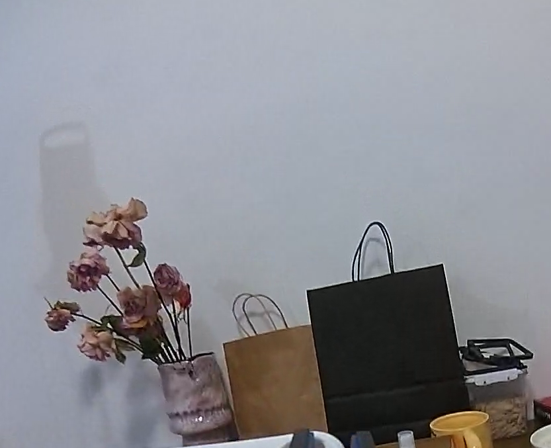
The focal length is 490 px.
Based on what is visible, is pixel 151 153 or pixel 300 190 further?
pixel 151 153

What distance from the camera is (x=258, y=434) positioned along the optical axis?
0.92m

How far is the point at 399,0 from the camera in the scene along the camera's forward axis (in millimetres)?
1010

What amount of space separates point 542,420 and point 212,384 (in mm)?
650

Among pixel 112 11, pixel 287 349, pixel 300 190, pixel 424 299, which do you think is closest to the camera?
pixel 424 299

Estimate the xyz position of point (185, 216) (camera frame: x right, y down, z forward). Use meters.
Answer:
(-0.203, -0.022, 1.108)

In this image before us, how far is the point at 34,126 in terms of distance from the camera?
1.32 meters

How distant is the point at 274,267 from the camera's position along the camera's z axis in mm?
1023

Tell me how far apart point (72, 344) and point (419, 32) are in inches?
43.98

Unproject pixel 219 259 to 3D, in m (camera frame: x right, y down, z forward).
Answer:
(-0.121, 0.074, 1.067)

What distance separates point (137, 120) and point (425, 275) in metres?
0.79

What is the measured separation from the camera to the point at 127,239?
31.54 inches

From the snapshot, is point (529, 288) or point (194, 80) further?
point (194, 80)

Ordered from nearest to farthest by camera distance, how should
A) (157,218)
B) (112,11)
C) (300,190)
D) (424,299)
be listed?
(424,299), (300,190), (157,218), (112,11)

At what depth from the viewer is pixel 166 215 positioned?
1126 mm

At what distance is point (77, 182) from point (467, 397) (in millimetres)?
1060

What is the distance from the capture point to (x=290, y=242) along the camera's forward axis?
3.341 ft

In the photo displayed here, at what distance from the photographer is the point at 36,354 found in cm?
122.9

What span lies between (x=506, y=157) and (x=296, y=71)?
1.579 feet

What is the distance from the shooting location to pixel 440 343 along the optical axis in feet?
2.58

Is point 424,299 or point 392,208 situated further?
point 392,208

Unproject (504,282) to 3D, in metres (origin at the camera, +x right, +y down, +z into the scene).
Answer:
(0.437, 0.101, 0.869)

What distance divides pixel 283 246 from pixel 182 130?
1.236 ft
